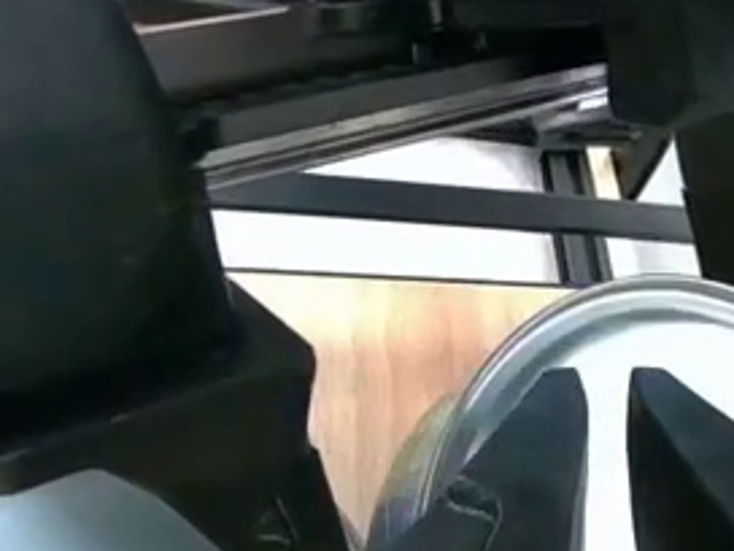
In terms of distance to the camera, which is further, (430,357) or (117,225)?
(430,357)

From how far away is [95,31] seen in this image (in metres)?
0.07

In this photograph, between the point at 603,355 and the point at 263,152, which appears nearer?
the point at 263,152

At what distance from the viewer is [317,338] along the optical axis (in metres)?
0.22

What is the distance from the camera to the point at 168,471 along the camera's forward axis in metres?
0.09

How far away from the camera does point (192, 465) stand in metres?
0.09

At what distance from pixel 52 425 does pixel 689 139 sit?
126mm

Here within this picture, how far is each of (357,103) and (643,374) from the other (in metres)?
0.04

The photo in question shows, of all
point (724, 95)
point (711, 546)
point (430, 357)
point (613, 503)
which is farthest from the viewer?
point (430, 357)

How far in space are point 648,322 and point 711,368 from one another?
0.55 inches

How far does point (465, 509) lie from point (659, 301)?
0.243 feet

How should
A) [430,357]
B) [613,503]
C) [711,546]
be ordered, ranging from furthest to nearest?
[430,357] → [613,503] → [711,546]

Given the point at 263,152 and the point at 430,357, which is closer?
the point at 263,152

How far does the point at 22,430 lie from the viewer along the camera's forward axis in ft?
0.25

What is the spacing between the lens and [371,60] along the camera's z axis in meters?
0.10

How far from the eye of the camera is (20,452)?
2.96 inches

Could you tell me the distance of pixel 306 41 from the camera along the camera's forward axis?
101mm

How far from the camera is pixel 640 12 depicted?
3.46 inches

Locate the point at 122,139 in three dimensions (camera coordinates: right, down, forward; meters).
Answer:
(-0.018, -0.010, 0.072)

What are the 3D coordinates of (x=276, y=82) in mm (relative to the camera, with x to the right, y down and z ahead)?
(-9, -21, 99)

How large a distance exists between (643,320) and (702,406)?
1.83 inches

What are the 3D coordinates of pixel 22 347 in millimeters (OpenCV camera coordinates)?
(-25, 5, 71)

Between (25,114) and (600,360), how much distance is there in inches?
3.62
